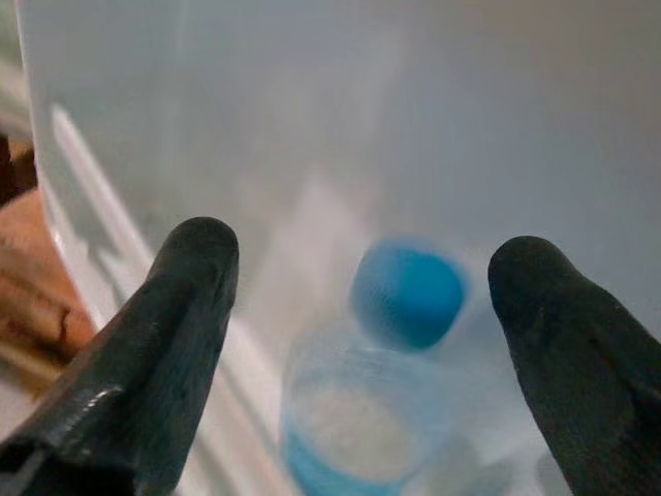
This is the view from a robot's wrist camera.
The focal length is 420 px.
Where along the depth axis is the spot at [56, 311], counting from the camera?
The camera is 43.7 centimetres from the spot at [56, 311].
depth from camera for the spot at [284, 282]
Estimated at 23.8 centimetres.
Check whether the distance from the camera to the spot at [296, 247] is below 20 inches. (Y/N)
Y.
